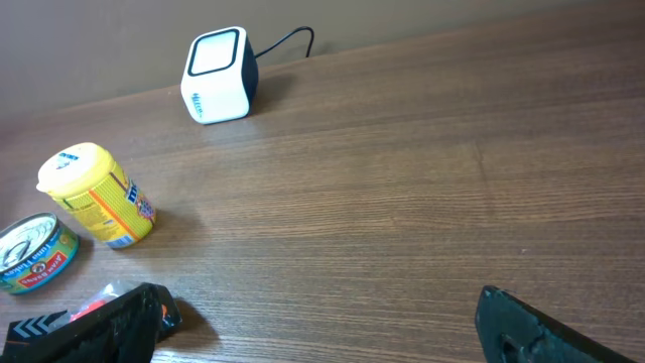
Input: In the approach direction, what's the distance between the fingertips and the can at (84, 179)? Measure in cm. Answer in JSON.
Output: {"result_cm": 16.7}
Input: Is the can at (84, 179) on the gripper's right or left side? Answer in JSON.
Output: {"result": "left"}
